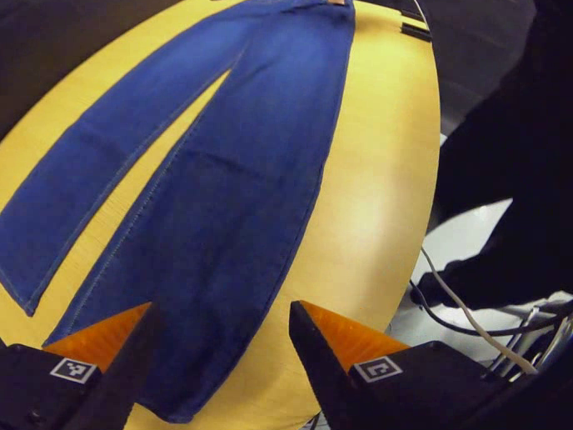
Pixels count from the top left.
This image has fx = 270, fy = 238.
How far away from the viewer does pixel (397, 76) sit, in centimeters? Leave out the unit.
34.7
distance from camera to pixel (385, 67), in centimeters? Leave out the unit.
35.5
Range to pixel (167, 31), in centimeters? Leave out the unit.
41.0
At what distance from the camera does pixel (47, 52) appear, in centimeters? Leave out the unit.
27.1
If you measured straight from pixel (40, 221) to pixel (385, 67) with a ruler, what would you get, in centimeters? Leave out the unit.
55.9
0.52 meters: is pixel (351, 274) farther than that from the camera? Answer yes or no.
no
